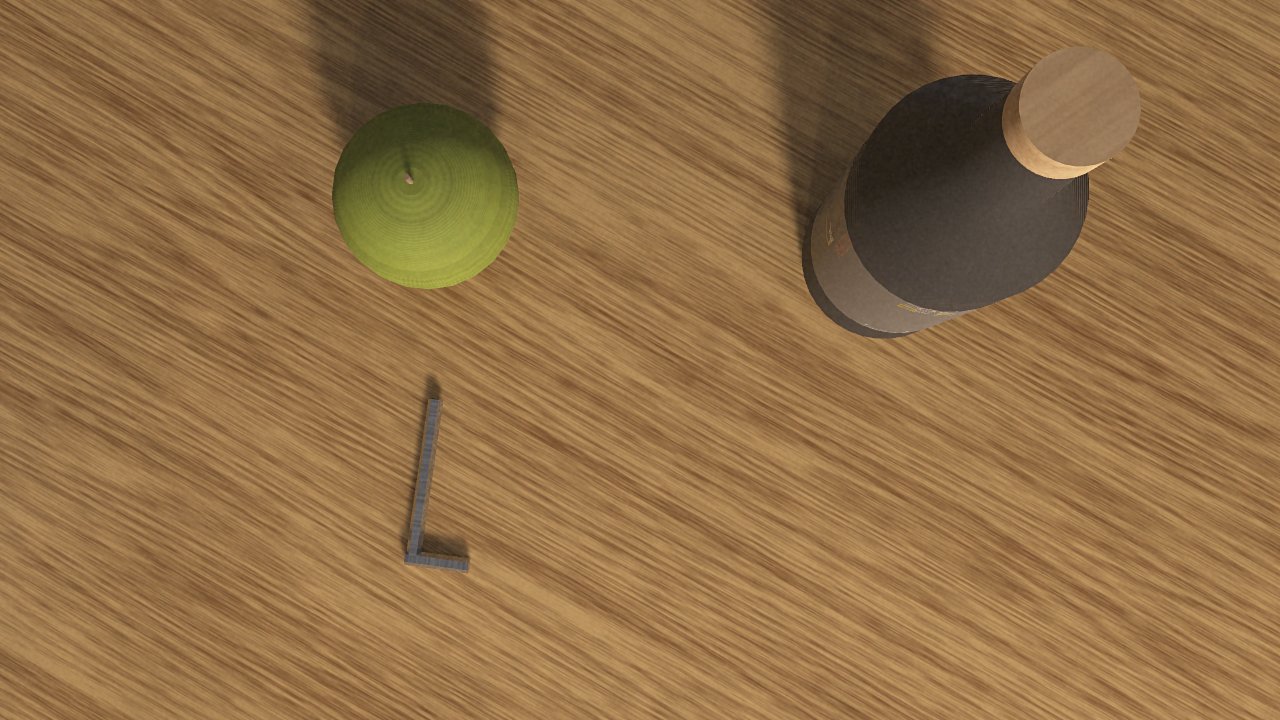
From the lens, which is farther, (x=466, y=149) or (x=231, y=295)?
(x=231, y=295)

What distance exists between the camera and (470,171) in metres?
0.57

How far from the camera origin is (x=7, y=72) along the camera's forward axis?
0.65m

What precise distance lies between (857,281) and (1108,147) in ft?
0.60

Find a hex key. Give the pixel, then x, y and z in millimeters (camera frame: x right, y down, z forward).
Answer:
(423, 497), at (-100, 63, 632)

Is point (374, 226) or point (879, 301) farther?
point (374, 226)

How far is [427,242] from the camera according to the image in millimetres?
575

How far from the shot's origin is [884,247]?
1.476 ft

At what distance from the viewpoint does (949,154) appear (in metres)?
0.41

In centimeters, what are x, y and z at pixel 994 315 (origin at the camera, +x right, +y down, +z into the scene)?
(16.5, -2.1, 63.8)

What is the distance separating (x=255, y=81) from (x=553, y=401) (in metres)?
0.21

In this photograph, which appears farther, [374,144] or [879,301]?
[374,144]

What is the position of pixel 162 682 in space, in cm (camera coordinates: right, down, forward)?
(-22.1, 14.9, 63.5)

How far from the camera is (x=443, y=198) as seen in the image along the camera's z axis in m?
0.57

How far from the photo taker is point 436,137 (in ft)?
1.89

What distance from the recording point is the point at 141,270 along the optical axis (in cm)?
64.5

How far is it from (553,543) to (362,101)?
0.23m

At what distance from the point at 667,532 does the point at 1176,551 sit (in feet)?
0.77
